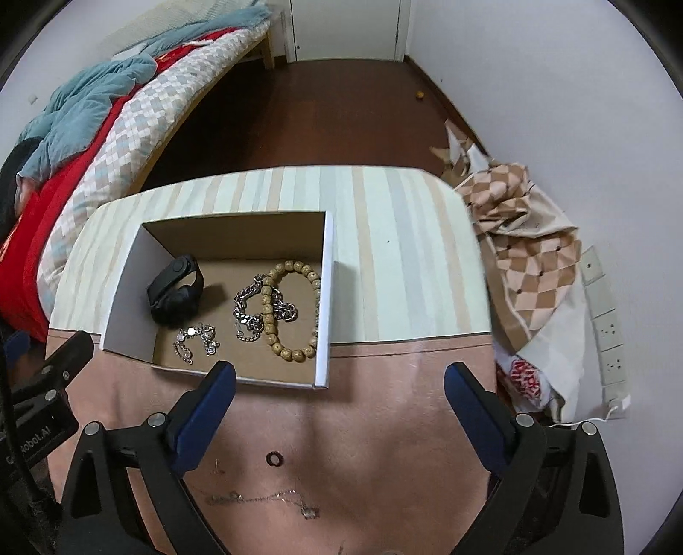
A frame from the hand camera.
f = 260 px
Between the spot at pixel (526, 225) and the spot at pixel (273, 221), which is at greater depth?
Answer: The spot at pixel (526, 225)
Can you tell how far the spot at pixel (292, 171) is from the camera? In millimeters, please.
Answer: 296 mm
Taking depth into account, what's the distance between the spot at pixel (342, 432) and the spot at pixel (292, 171)? In millimeters, please.
Answer: 286 mm
Next, the distance between the spot at pixel (240, 83) and the spot at pixel (526, 225). In millimeters, please.
Answer: 1936 mm
how far apart the spot at pixel (488, 283) and the spot at pixel (273, 221)
In millimeters, please.
Answer: 497 mm
How far is the spot at pixel (488, 283) from where the picture was taken? In millimeters, please.
Answer: 514 mm
is the spot at pixel (342, 432) further away than 300 mm from cam
Answer: No
